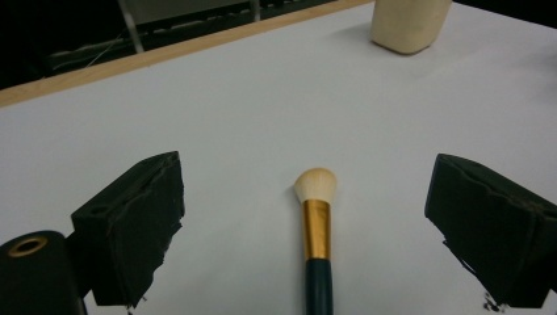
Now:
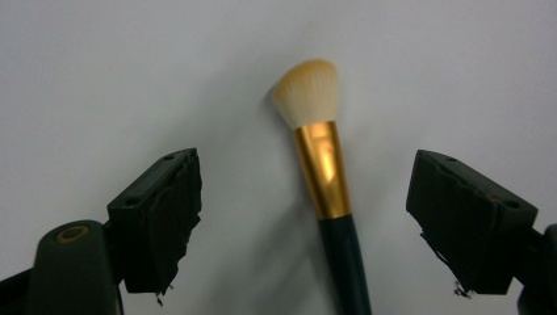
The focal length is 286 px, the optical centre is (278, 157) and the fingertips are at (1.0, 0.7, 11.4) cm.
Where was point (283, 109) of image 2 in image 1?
[299, 189]
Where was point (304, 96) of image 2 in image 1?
[313, 182]
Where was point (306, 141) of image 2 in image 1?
[309, 207]
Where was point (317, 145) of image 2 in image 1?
[315, 211]
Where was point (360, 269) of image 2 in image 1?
[330, 305]
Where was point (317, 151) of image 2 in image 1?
[314, 215]
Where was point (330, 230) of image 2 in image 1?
[311, 267]
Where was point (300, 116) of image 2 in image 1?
[308, 192]
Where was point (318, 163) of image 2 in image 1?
[314, 222]
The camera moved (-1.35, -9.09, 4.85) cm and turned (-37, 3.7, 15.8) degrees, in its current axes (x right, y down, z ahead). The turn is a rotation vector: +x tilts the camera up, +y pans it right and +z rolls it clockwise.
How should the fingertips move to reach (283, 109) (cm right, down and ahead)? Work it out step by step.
Same point in image 1: (299, 189)
Lens distortion: small
Without the rotation = (299, 189) rotated by (37, -3.7, -15.8) degrees = (262, -15)
Parallax in y = -15 − 109 = -124 px
Pixels from centre = -15 − 157 = -172 px
Depth = (focal length × move down − pixels from centre × move ahead) / parallax = (286 × (-9.09) − (-172) × 4.85) / (-124) = (-2599.74 − (-834.2)) / (-124) = -1765.54 / (-124) = 14.2 cm
Right of the camera = (x − centre x) × depth / focal length = (283 − 278) × 14.2 / 286 = 0.2 cm
Down from the camera = (y − centre y) × depth / focal length = (109 − 157) × 14.2 / 286 = -2.4 cm
Offset = (right, down, depth) − fingertips = (0.2, -2.4, 14.2) − (1.0, 0.7, 11.4) = (-0.8, -3.1, 2.8) cm
Is that point where the fingertips would close? no
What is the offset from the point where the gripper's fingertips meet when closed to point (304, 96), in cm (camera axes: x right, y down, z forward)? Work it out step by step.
Same point in image 1: (313, 182)
Lens distortion: small
Without the rotation = (313, 182) rotated by (37, -3.7, -15.8) degrees = (276, -29)
Parallax in y = -29 − 96 = -125 px
Pixels from centre = -29 − 157 = -186 px
Depth = (focal length × move down − pixels from centre × move ahead) / parallax = (286 × (-9.09) − (-186) × 4.85) / (-125) = (-2599.74 − (-902.1)) / (-125) = -1697.64 / (-125) = 13.6 cm
Right of the camera = (x − centre x) × depth / focal length = (304 − 278) × 13.6 / 286 = 1.2 cm
Down from the camera = (y − centre y) × depth / focal length = (96 − 157) × 13.6 / 286 = -2.9 cm
Offset = (right, down, depth) − fingertips = (1.2, -2.9, 13.6) − (1.0, 0.7, 11.4) = (0.2, -3.6, 2.2) cm
Is that point where the fingertips would close? no
